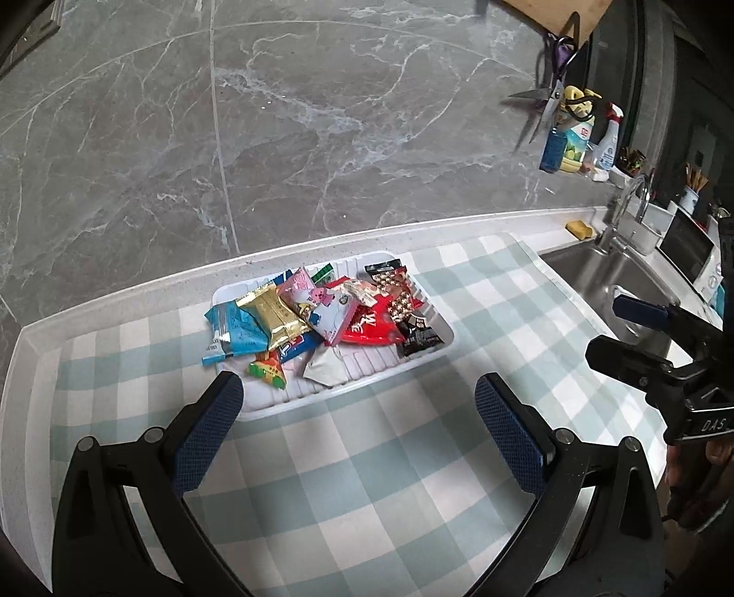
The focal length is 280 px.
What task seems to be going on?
Probably picking up or sorting snack packets.
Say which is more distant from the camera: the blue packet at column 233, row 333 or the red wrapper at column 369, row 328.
the red wrapper
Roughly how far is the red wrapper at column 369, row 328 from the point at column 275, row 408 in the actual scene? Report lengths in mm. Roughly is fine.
133 mm
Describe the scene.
A white tray of colourful snack packets sits on a checked cloth in front of a grey marbled wall. A sink with a tap is on the right, with scissors and cleaning bottles near it. Black gripper jaws frame the view, and another gripper shows at the right edge.
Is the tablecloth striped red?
No, it's checked in pale green-blue and white.
